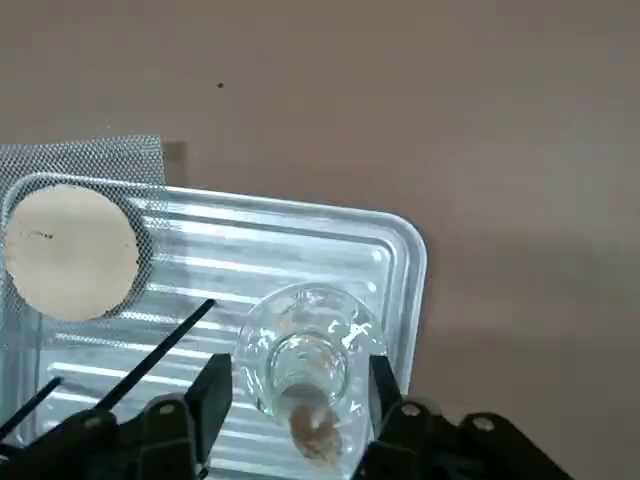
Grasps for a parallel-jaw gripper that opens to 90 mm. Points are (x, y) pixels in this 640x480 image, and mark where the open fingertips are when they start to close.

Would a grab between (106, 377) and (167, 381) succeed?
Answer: Yes

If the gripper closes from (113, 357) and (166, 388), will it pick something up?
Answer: Yes

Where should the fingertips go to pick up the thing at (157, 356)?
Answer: [[128, 342], [176, 373]]

